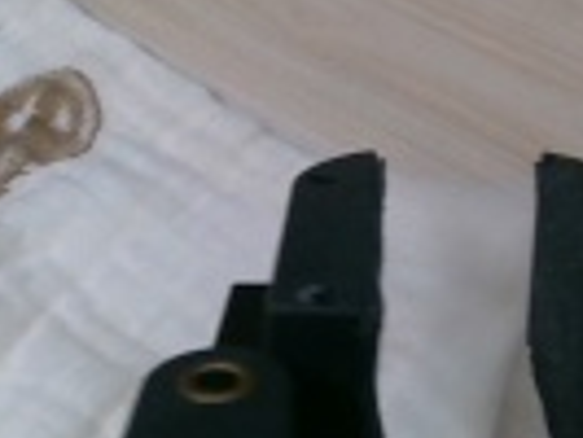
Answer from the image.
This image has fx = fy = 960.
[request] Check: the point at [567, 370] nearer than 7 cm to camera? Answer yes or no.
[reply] No.
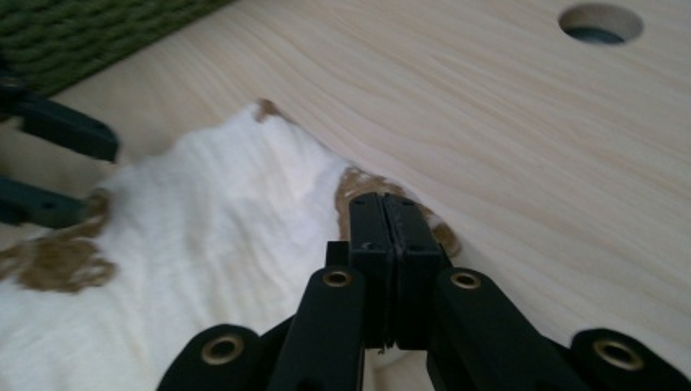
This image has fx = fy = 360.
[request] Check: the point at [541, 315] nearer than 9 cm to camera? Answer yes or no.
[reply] No.
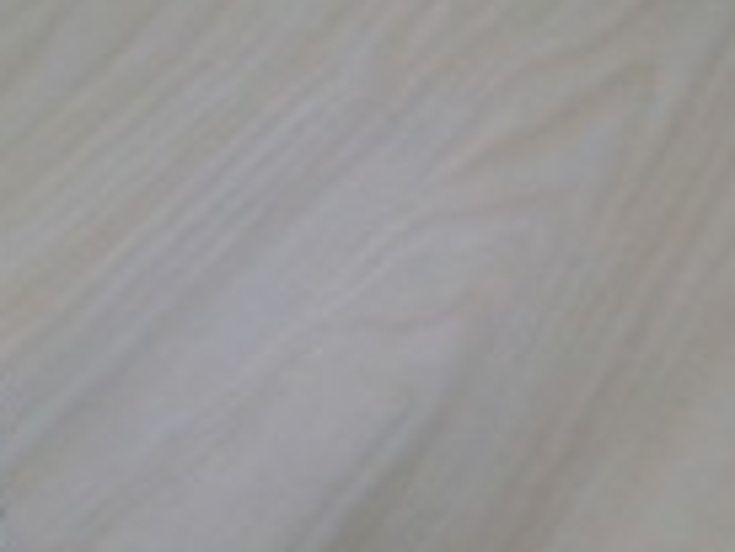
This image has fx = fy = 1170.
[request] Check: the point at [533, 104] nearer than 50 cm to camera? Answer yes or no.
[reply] Yes.
